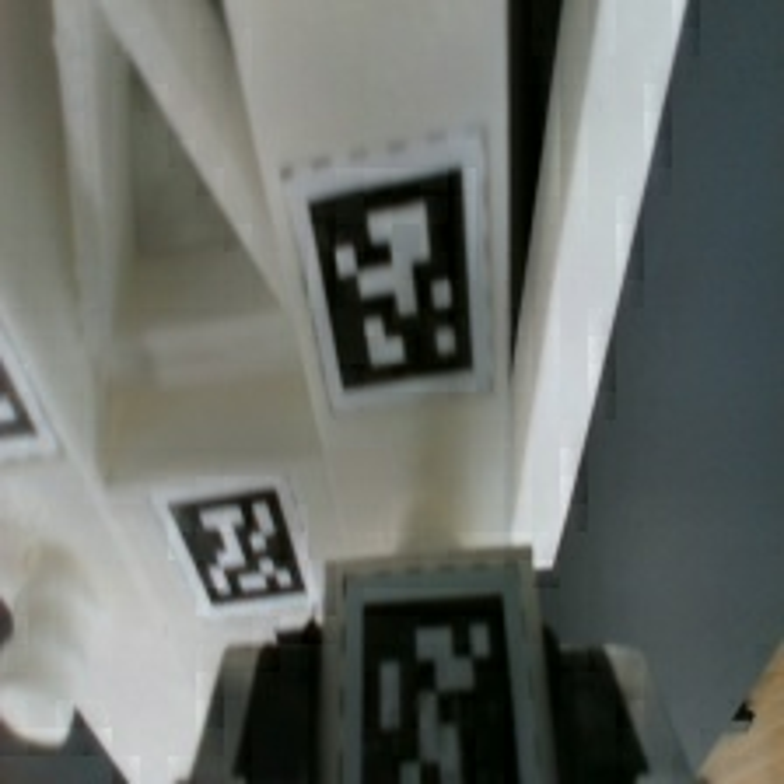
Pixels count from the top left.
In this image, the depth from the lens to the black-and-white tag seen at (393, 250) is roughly 7.4 centimetres.
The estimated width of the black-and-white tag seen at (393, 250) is 2.4 centimetres.
